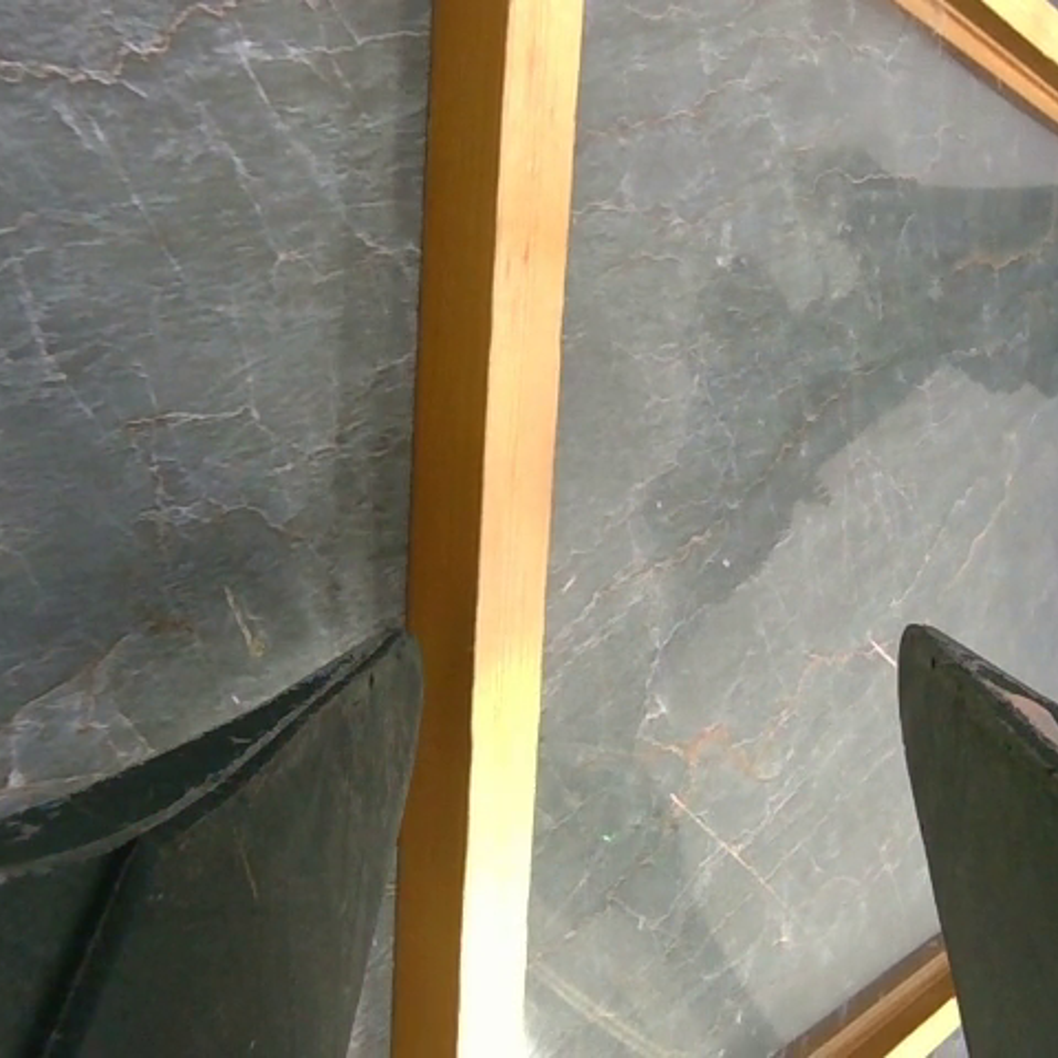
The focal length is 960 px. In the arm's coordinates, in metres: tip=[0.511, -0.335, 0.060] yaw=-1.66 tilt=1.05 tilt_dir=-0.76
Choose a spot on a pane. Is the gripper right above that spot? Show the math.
Pane: at (869, 276)
Spot straight below the gripper: (536, 623)
Gap right in the image ≈ 0.129 m
Gap up in the image ≈ 0.072 m
Image right, in the arm's axes = (cos(yaw), sin(yaw)) = (cos(-1.66), sin(-1.66)) = (-0.089, -0.996)
Image up, in the arm's axes = (-sin(yaw), cos(yaw)) = (0.996, -0.089)
Move = gap right * image right + gap up * image up = 0.129 * (-0.089, -0.996) + 0.072 * (0.996, -0.089) = (0.060, -0.135) m
Goal = tip + move = (0.511, -0.335) + (0.060, -0.135) = (0.571, -0.470) m
Length of the move = sqrt(0.060^2 + (-0.135)^2) = 0.148 m
Lined up (within 0.02 m)? 0.148 >= 0.02, so no
